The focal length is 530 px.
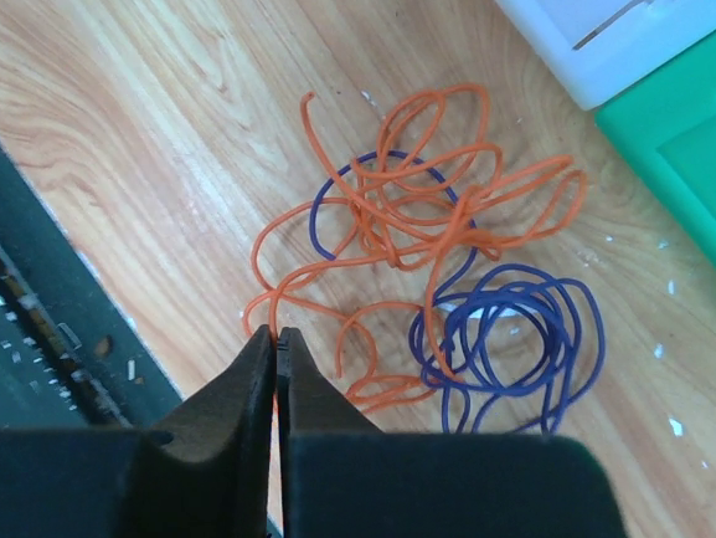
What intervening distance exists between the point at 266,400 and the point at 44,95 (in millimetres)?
157

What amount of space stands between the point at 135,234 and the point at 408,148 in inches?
4.00

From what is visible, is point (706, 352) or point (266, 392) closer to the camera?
point (266, 392)

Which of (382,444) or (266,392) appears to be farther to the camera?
(266,392)

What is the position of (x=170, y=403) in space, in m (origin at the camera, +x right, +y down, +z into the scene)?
(-0.078, 0.055, 0.213)

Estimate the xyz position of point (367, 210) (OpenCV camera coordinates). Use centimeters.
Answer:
(0.3, -1.9, 17.8)

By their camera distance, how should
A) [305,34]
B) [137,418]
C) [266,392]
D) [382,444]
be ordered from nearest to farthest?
[382,444] → [266,392] → [305,34] → [137,418]

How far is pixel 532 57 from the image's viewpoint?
17.5 centimetres

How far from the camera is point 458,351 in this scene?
0.613 ft

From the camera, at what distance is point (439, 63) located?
0.176m

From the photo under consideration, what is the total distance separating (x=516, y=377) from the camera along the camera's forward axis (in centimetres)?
18.7

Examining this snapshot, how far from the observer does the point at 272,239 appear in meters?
0.185

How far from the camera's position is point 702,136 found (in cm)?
13.5

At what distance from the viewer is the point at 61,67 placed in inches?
7.14

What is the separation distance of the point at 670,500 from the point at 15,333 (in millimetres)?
245

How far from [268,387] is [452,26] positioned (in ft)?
0.437

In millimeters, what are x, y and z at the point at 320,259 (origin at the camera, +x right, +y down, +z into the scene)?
(-13, -3, 186)

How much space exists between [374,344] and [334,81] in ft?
0.296

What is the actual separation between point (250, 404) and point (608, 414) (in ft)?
0.473

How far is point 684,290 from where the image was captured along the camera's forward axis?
0.182m

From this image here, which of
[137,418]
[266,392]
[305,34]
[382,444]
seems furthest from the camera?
[137,418]

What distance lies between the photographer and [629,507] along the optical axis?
0.191 metres

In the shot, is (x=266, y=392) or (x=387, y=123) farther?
(x=387, y=123)
